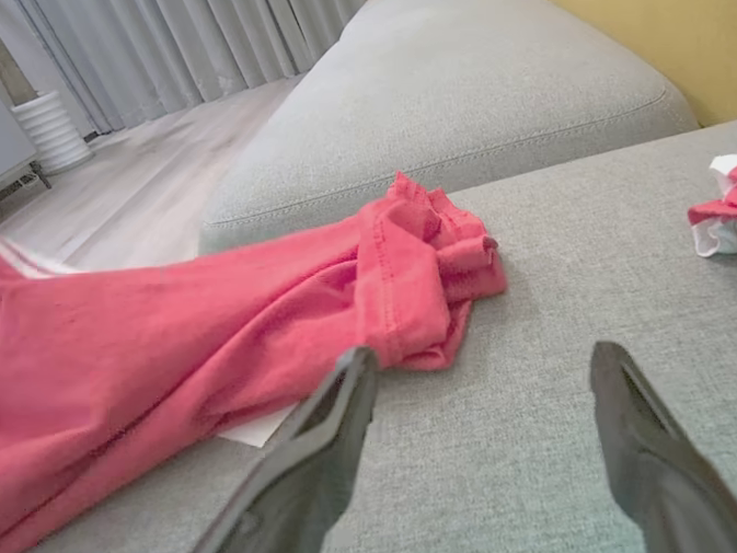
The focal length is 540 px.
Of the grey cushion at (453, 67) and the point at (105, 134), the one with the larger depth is the point at (105, 134).
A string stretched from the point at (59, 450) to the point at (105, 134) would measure 4052 mm.
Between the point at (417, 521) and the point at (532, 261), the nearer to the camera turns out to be the point at (417, 521).
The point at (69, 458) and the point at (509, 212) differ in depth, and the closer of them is the point at (69, 458).
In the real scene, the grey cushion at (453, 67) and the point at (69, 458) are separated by 639 mm, point to point.
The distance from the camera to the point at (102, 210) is 2236 mm.
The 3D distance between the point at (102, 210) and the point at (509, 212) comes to 2213 mm.
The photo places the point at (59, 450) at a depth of 199 mm.
